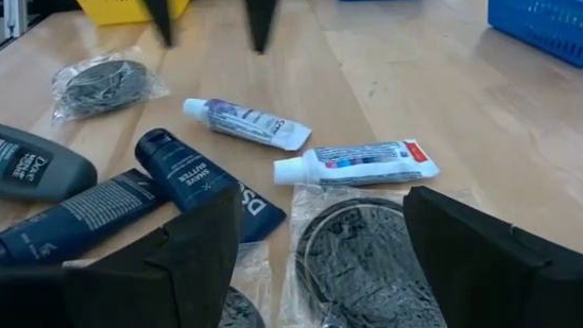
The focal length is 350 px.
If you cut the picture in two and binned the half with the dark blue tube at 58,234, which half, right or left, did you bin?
Left
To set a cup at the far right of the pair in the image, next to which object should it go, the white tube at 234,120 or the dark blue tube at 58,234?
The white tube
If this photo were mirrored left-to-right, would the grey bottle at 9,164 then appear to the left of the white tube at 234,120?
No
